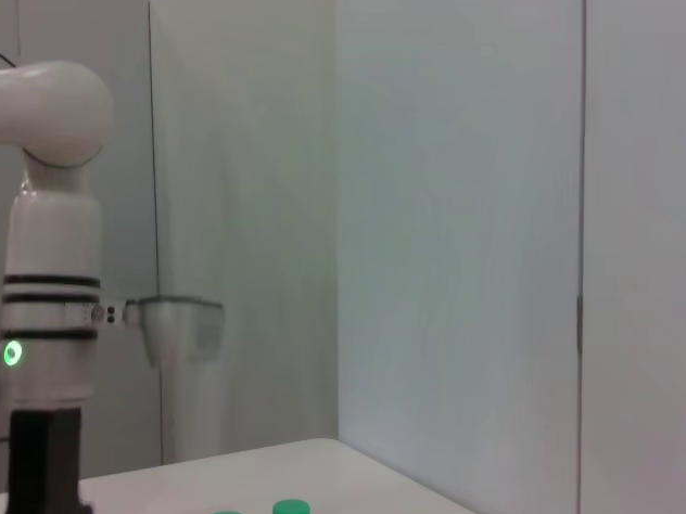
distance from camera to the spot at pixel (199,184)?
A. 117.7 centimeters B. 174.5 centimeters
B. 174.5 centimeters
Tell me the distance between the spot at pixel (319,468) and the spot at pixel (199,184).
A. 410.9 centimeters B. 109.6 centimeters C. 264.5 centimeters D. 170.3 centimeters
B. 109.6 centimeters
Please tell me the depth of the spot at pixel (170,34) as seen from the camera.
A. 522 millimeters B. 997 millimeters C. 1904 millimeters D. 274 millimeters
C. 1904 millimeters
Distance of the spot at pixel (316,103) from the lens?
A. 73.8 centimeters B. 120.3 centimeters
B. 120.3 centimeters
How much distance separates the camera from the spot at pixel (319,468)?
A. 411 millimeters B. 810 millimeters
B. 810 millimeters
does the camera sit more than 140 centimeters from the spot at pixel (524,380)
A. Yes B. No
B. No
